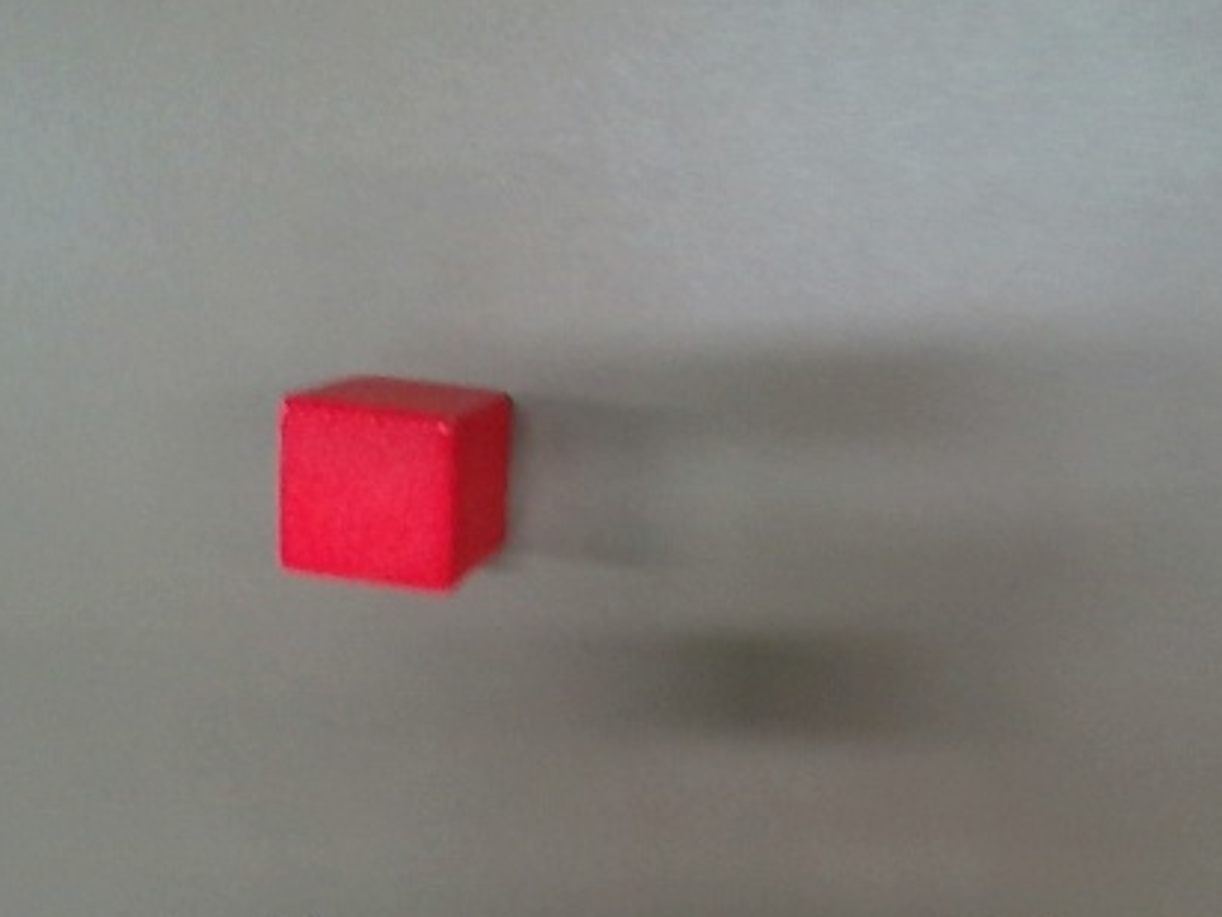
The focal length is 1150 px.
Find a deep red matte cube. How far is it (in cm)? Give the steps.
Pixel: (392, 464)
Opposite edges: (280, 476), (505, 489)
Span in pixels = sqrt((505 - 280)**2 + (489 - 476)**2) = 225 px
Actual span ~ 6.3 cm
Distance from the camera = focal length * actual span / span in pixels = 1150 * 6.3 / 225 = 32.2 cm
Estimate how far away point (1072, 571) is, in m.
0.343
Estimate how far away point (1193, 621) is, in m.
0.342
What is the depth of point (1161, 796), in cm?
35.8
